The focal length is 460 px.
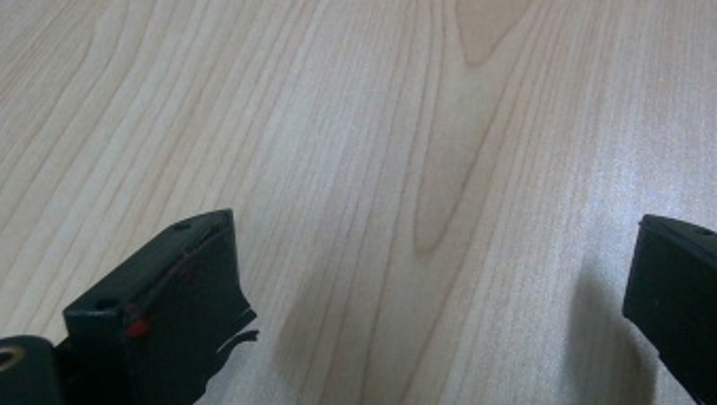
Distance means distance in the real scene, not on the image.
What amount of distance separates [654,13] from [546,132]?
0.053 meters

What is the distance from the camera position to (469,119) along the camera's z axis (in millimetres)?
127

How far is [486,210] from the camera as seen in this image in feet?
0.378

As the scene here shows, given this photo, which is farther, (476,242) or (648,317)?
(476,242)

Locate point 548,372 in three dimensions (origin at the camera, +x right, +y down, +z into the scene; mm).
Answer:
(42, 37, 97)

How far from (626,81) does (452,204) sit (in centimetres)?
6.1

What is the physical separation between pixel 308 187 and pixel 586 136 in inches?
2.97

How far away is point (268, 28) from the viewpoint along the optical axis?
6.07 inches

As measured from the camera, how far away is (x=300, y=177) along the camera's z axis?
12.9 centimetres

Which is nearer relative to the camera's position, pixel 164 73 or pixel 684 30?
pixel 684 30

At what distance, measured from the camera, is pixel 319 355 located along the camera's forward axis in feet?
0.353

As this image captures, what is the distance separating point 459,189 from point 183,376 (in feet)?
0.251

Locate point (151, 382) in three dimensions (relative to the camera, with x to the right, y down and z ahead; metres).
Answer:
(-0.030, 0.026, 0.068)

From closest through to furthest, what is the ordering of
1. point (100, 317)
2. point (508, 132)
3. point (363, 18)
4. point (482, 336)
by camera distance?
point (100, 317) → point (482, 336) → point (508, 132) → point (363, 18)

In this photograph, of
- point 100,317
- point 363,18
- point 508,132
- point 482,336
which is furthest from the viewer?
point 363,18

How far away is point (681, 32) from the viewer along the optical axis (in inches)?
4.99

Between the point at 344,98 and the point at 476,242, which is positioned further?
the point at 344,98

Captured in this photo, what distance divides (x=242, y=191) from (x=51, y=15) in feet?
0.363

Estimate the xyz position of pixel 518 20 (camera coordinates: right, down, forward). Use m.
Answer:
(0.049, -0.055, 0.138)

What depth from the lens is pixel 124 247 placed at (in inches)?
5.09

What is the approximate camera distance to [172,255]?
0.077 metres

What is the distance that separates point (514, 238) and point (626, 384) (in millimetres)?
40

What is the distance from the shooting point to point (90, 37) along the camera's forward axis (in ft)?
0.549
